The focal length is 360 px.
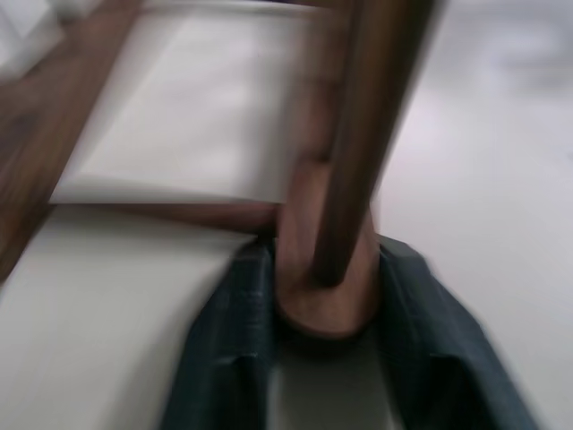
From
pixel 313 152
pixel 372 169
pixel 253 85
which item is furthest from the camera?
pixel 253 85

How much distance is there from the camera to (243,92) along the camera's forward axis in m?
0.145

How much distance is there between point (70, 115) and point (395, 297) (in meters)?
0.128

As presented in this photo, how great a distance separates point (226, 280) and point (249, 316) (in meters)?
0.010

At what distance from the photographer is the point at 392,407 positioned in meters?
0.075

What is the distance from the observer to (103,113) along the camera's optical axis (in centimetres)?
13.6

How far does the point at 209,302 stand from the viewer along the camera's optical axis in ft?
0.216

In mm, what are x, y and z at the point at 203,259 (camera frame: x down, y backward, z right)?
(11, -94, -22)

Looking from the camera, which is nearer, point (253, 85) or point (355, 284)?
point (355, 284)

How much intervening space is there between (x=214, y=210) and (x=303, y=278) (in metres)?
0.035

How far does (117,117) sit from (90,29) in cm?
5.9

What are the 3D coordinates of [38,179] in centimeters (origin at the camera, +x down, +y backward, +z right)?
(-1.1, -10.7, -7.6)

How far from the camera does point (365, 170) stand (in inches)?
2.15

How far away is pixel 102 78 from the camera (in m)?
0.146

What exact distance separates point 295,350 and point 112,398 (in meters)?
0.043

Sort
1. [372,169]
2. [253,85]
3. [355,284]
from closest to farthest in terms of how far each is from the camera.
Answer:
[372,169] → [355,284] → [253,85]

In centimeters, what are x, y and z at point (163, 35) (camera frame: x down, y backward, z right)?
(-8.7, -16.8, -5.9)

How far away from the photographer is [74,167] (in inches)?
4.53

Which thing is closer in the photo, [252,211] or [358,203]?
[358,203]

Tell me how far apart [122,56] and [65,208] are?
8.6cm

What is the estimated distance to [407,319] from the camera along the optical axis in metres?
0.063

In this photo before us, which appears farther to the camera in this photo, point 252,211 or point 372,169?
point 252,211

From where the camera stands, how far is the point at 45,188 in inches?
4.21
